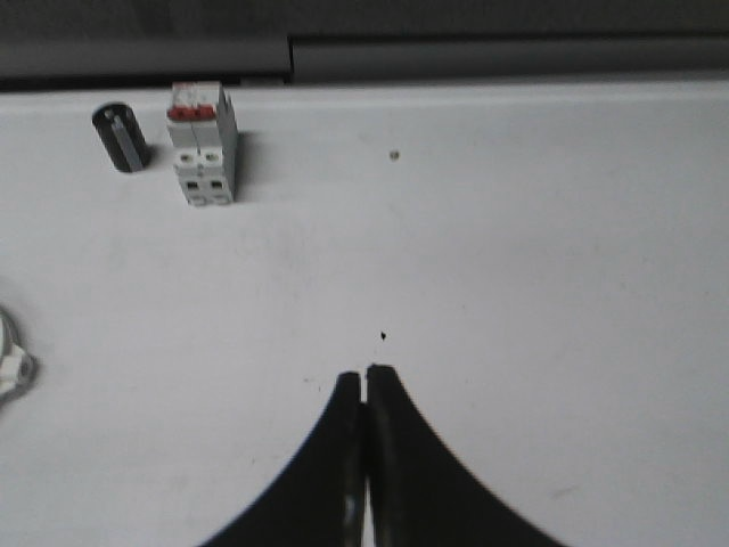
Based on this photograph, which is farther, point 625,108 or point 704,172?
point 625,108

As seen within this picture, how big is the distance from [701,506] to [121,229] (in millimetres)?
415

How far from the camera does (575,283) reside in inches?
15.73

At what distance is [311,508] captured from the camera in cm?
6.8

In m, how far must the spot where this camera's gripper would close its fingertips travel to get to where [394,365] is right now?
0.25

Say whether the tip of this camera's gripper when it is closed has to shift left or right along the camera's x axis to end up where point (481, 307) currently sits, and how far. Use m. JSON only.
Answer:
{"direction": "right", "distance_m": 0.080}

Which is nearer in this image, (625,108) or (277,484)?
(277,484)

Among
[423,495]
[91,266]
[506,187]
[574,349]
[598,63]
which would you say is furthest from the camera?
[598,63]

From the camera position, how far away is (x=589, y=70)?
1.748ft

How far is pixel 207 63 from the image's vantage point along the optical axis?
1.634 feet

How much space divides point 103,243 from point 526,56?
0.40m

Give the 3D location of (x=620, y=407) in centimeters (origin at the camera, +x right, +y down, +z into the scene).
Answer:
(15.9, 9.0, 34.6)

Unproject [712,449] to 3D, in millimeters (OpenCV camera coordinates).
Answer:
(206, 111, 332)

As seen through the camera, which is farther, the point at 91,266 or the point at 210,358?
the point at 91,266

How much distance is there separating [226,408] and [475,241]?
21.3 cm

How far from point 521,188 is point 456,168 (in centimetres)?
5.5

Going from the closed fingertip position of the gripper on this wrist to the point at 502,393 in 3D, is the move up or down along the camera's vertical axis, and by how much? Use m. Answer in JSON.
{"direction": "down", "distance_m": 0.051}

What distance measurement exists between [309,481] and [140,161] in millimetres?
419

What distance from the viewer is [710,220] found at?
43.6 centimetres

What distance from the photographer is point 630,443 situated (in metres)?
0.33

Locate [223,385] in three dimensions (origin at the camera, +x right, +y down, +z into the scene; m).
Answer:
(-0.085, 0.078, 0.351)

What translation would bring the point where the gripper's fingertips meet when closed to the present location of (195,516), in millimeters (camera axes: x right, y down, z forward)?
(-93, 107, 191)

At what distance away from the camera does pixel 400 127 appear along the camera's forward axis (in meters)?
0.49

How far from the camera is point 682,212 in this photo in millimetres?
440

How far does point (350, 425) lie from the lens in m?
0.09

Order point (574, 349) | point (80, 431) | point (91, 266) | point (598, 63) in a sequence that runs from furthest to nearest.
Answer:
point (598, 63)
point (91, 266)
point (574, 349)
point (80, 431)

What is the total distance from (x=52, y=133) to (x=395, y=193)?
295 mm
